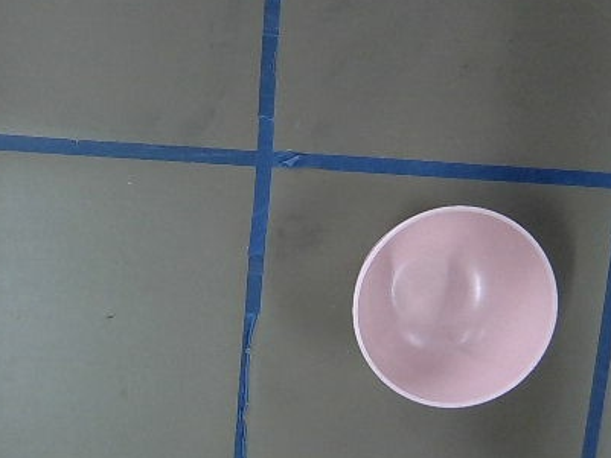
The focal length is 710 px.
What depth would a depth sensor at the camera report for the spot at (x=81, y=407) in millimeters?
455 mm
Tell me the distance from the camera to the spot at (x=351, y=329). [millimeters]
469 mm
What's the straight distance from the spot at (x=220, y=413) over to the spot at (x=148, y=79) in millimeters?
221 mm
